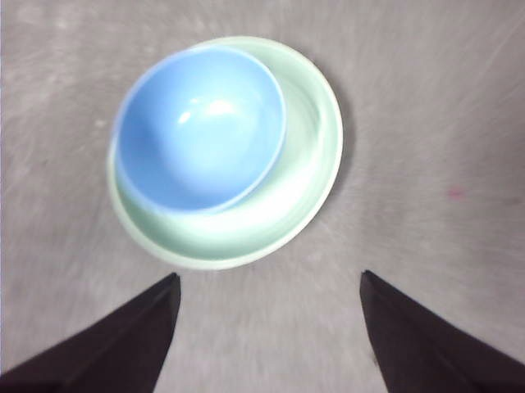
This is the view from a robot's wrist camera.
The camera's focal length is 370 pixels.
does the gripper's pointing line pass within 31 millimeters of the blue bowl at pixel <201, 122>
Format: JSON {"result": false}
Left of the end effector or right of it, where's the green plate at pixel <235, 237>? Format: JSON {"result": "left"}
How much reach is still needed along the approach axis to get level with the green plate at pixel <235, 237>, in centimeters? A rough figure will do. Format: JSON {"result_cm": 17}
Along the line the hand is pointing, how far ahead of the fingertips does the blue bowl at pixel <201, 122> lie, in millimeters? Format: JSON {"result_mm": 241}
